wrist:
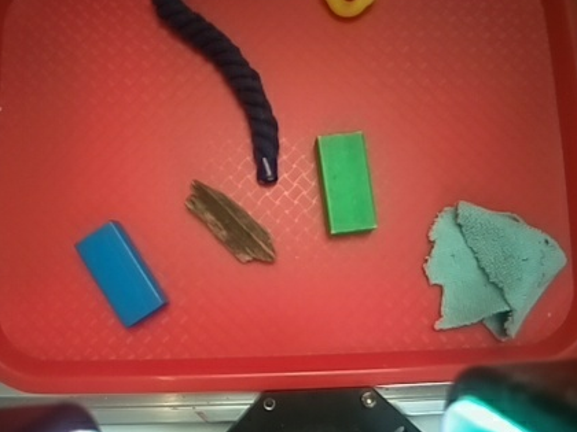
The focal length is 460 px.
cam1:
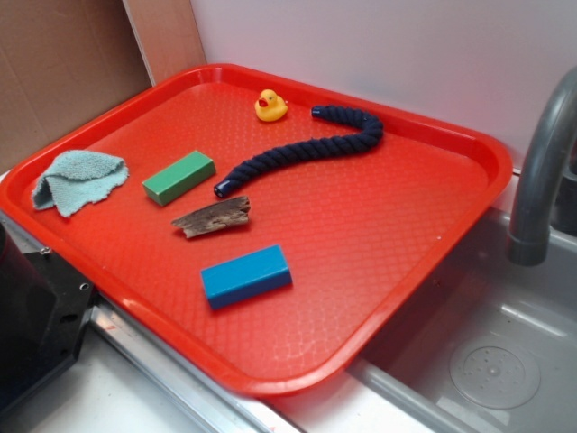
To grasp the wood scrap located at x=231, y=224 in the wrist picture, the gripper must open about 1 inch.
